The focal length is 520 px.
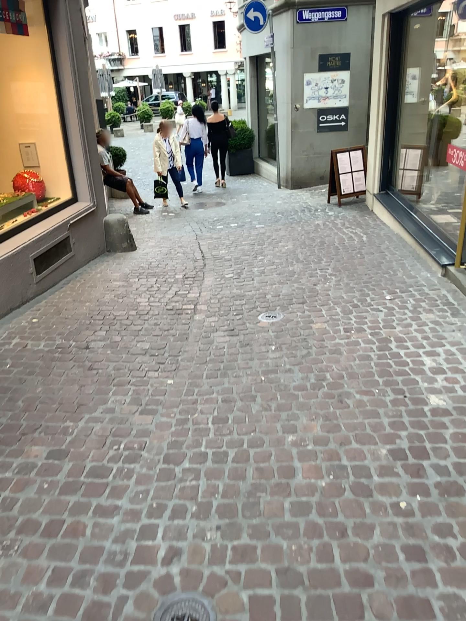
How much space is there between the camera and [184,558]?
1.89 m

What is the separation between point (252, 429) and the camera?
2641 mm

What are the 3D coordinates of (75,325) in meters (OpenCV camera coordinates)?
(-1.23, 0.17, 4.05)

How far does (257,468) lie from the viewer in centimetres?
234

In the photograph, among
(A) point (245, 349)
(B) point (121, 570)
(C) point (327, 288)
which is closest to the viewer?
(B) point (121, 570)

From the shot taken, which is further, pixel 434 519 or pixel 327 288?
pixel 327 288

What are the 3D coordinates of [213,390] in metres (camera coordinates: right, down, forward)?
(-0.11, 0.51, 3.05)

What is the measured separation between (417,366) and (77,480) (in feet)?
6.67

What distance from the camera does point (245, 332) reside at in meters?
3.82

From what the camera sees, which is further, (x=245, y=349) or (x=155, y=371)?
(x=245, y=349)

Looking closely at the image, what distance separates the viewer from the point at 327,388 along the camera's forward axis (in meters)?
2.97

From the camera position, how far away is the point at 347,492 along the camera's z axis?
215 cm

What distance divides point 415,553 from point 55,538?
53.2 inches

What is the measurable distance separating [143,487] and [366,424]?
44.8 inches

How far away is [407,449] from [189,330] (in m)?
1.97

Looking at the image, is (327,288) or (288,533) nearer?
(288,533)

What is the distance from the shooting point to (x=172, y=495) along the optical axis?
7.27 feet

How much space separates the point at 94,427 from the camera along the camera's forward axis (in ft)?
8.95

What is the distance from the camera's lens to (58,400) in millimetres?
2988

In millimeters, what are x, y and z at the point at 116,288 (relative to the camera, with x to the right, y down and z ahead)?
(-1088, -142, 4863)

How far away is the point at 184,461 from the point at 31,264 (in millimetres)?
2891

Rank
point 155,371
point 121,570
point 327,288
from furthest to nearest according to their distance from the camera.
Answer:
point 327,288
point 155,371
point 121,570

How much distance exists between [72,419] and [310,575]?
1549 millimetres
